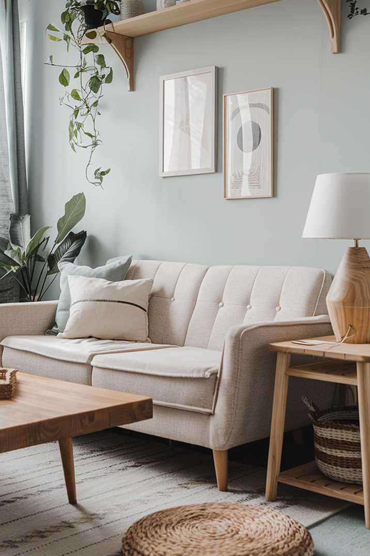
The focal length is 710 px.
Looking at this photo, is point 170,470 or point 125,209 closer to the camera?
point 170,470

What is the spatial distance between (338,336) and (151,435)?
1094 millimetres

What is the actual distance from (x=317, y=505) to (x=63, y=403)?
3.20 feet

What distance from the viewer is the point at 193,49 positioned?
3.76 m

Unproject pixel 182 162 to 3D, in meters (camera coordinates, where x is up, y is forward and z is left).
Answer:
(0.62, 3.81, 0.01)

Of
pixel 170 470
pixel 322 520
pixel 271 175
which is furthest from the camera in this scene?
pixel 271 175

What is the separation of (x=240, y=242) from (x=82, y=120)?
1.46 meters

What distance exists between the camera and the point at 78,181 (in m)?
4.45

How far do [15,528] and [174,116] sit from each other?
7.70ft

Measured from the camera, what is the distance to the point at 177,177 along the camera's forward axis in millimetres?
3870

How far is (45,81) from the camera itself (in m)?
4.65

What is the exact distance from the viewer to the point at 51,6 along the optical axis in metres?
4.60

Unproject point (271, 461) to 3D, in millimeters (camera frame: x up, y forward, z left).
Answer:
(-650, 2556, -307)

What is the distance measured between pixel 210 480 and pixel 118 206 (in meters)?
1.93

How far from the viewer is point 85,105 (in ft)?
14.2

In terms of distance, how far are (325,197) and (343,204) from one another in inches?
3.3

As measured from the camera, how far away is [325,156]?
3225mm

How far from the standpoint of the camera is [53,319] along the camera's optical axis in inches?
150

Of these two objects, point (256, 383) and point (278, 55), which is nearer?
point (256, 383)

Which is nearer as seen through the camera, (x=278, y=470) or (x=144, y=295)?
(x=278, y=470)

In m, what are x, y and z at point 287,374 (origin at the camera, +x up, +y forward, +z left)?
(-0.34, 2.56, -0.36)

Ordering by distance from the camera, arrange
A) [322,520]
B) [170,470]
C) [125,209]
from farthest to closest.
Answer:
[125,209]
[170,470]
[322,520]

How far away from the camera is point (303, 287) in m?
3.06
